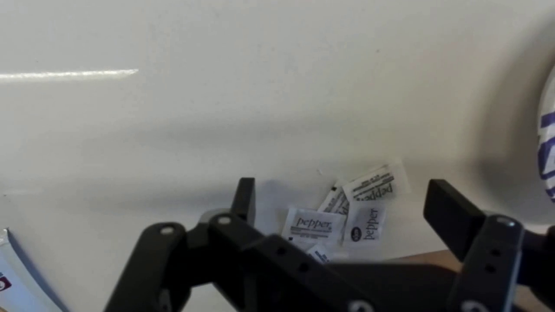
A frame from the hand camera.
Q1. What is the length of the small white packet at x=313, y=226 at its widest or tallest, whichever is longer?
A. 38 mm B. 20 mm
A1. A. 38 mm

